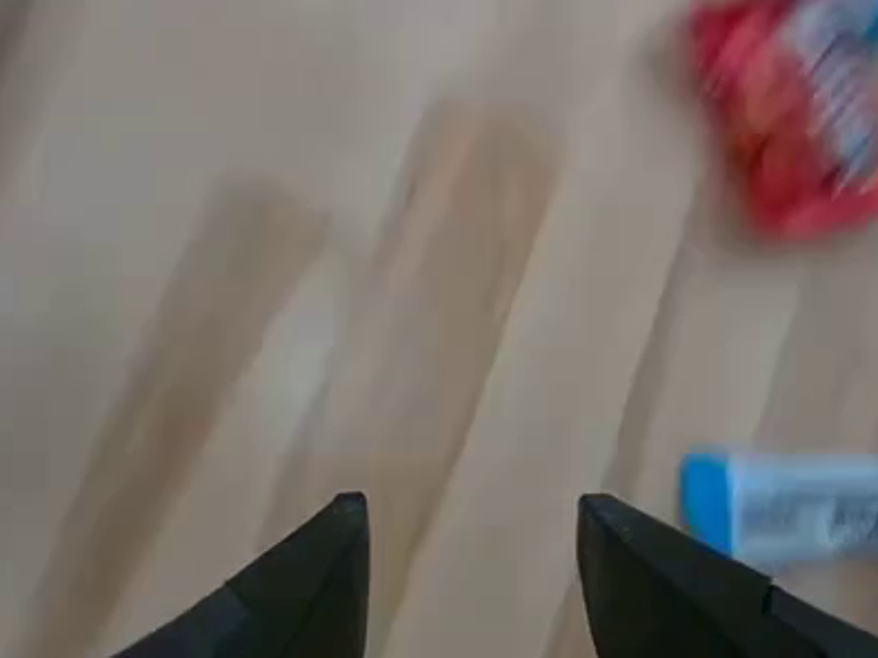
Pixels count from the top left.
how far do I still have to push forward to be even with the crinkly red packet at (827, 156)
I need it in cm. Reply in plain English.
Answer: 13.4 centimetres or so.
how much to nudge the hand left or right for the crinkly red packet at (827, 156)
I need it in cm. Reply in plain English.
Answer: About 11.7 centimetres to the right, I think.
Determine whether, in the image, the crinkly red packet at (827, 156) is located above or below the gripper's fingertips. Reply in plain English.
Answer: The crinkly red packet at (827, 156) appears above the gripper's fingertips in the image.
